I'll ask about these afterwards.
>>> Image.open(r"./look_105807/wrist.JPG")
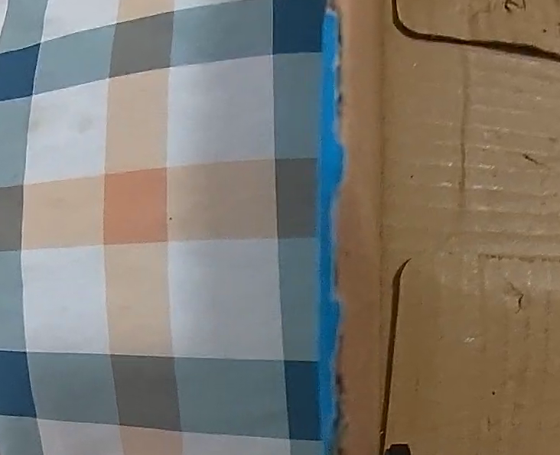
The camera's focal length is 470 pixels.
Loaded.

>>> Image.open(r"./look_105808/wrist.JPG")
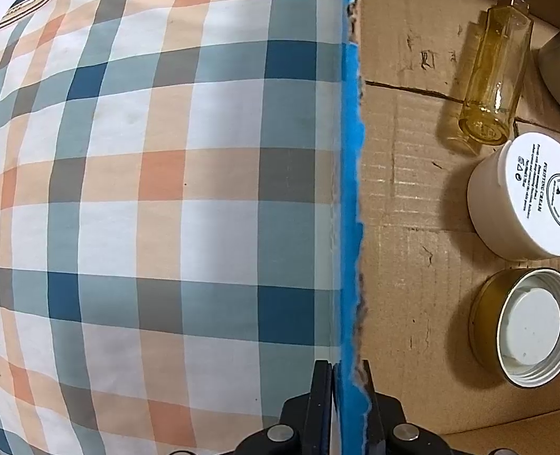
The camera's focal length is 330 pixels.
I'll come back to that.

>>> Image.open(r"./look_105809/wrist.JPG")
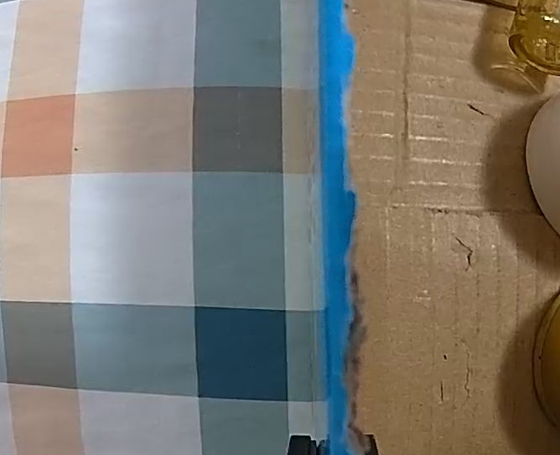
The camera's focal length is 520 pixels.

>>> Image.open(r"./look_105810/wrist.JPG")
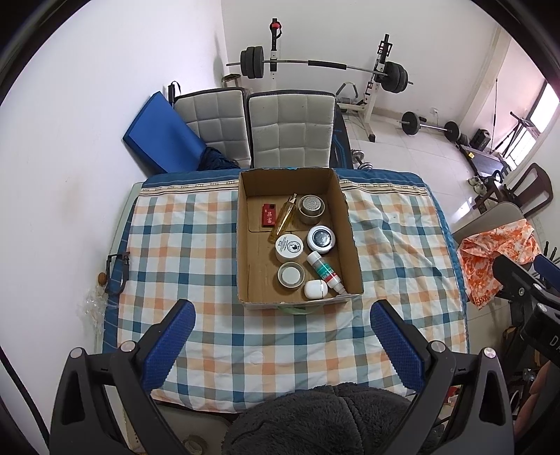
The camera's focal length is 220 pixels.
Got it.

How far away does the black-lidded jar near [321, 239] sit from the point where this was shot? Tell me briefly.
The depth is 56.7 centimetres.
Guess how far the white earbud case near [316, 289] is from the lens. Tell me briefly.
About 50.6 centimetres.
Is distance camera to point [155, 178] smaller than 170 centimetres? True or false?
True
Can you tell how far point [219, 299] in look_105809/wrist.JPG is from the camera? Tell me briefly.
Its depth is about 20.6 centimetres.
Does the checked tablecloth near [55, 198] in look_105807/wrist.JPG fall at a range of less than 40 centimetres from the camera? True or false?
True
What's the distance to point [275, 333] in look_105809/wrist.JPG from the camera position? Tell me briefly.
I'd say 20.4 centimetres.
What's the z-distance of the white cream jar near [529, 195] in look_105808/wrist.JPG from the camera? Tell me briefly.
Depth: 13.9 centimetres.
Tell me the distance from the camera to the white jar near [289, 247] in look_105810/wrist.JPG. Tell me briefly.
Approximately 55.7 centimetres.
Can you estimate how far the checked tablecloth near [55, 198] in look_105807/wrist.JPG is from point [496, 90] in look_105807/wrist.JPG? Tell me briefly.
23.0 centimetres
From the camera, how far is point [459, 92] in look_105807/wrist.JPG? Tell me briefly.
20.1 centimetres from the camera.
